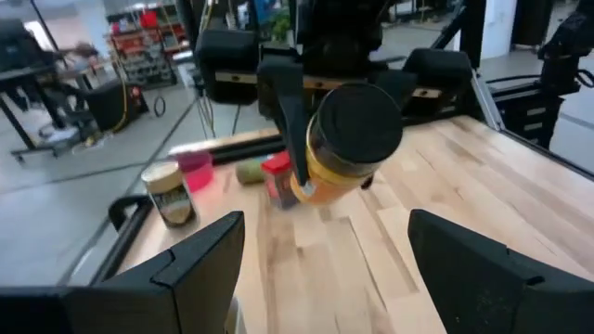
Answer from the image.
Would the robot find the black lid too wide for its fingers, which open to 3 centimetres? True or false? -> True
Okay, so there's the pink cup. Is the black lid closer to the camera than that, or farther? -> Closer
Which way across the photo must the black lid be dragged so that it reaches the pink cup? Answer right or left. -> Left
